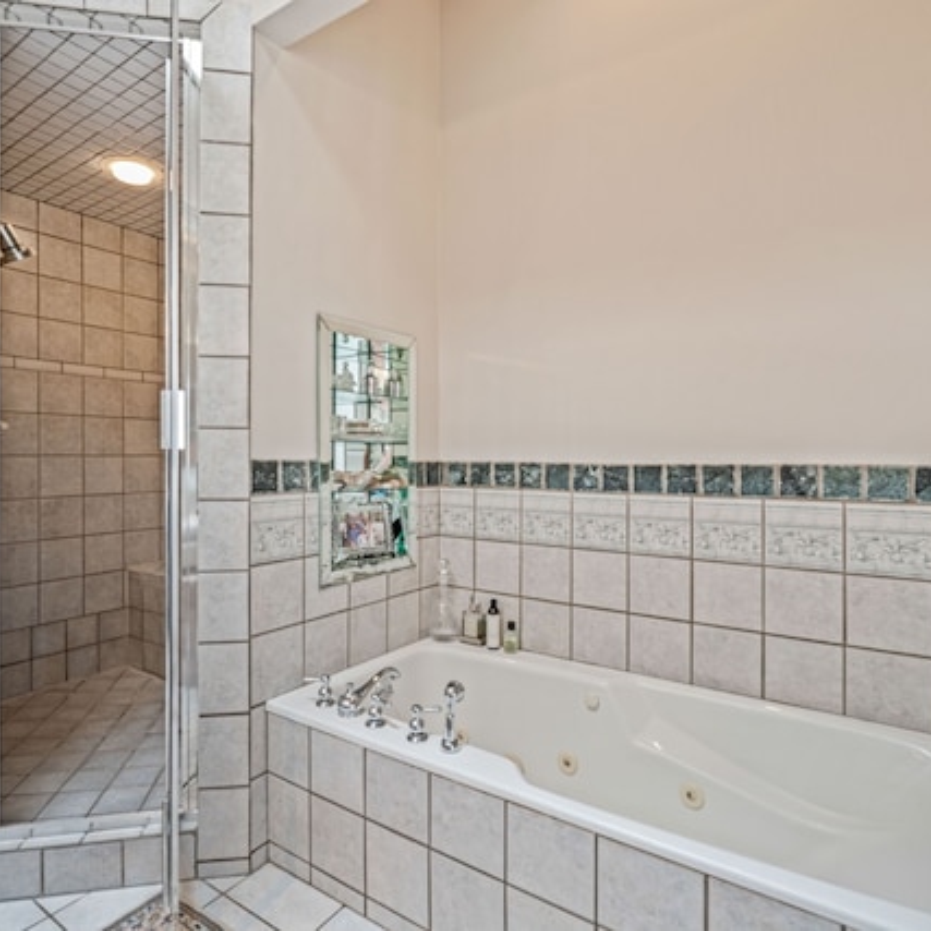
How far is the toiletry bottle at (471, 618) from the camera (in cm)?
231.2
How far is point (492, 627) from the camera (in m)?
2.229
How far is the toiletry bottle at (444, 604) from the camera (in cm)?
237.3
